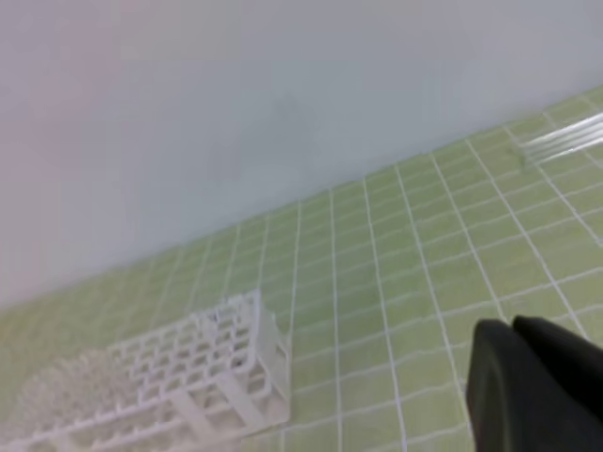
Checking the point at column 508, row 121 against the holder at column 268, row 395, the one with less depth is the holder at column 268, row 395.
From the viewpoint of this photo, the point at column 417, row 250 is 575 millimeters away.
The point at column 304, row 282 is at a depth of 610 millimeters.
